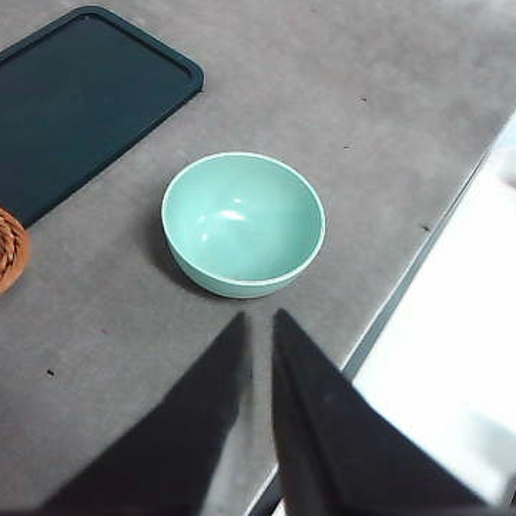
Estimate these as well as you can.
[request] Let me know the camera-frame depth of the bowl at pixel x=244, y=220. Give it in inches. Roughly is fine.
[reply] 20 inches
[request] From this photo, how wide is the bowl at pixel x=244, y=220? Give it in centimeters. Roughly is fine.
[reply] 12 centimeters
